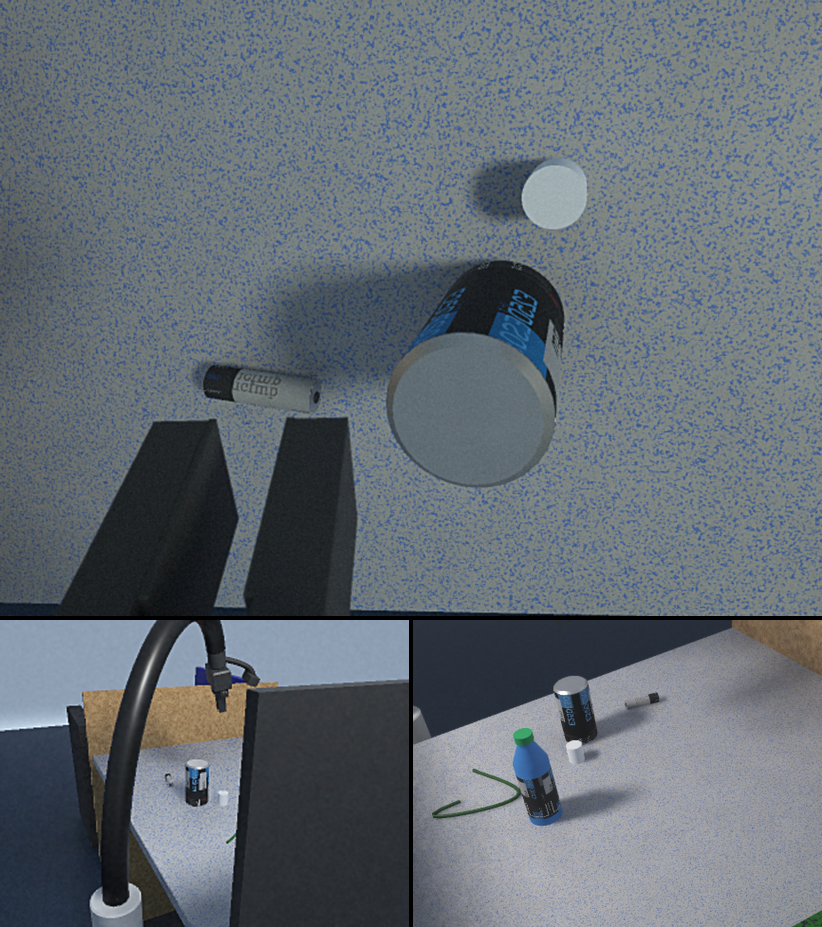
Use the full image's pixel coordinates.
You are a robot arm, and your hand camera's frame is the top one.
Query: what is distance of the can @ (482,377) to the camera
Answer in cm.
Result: ~24.0 centimeters
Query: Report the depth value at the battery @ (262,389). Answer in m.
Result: ~0.390 meters
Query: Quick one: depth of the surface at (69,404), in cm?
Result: ~46.0 centimeters
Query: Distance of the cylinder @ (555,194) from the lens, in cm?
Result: ~29.8 centimeters
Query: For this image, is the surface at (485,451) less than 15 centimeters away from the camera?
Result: no
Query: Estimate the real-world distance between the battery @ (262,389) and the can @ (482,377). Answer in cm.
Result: ~19.0 centimeters
